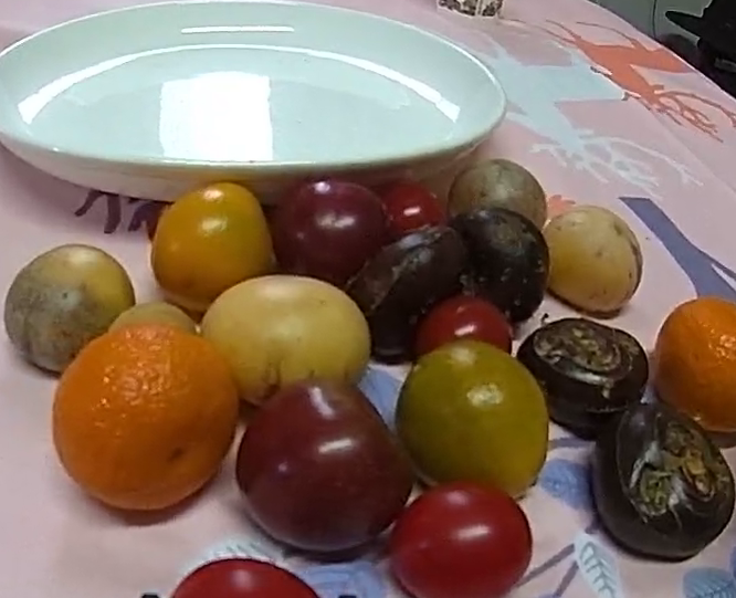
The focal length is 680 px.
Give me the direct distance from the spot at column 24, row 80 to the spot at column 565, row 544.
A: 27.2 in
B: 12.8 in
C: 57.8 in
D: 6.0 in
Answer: B: 12.8 in
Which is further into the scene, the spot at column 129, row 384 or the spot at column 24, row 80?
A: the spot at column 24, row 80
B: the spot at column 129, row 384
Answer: A: the spot at column 24, row 80
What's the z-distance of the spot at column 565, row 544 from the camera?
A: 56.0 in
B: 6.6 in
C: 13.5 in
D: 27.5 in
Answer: B: 6.6 in
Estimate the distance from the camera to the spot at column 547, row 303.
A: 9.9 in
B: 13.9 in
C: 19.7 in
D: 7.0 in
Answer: A: 9.9 in
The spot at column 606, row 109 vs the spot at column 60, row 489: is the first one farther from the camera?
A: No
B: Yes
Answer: B: Yes
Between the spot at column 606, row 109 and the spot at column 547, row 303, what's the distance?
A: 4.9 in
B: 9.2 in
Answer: B: 9.2 in
